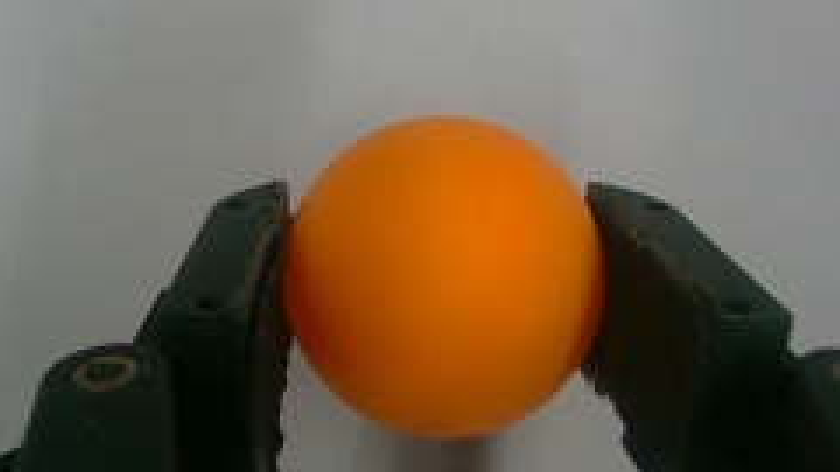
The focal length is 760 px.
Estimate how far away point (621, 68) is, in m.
0.15
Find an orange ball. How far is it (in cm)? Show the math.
Location: (446, 253)
Endpoints: (331, 165), (556, 390)
Span in pixels = sqrt((556 - 331)^2 + (390 - 165)^2) = 318 px
True span: about 3.4 cm
Distance from the camera = focal length * true span / span in pixels = 760 * 3.4 / 318 = 8.1 cm
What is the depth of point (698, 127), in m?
0.15
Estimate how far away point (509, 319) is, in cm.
7.5
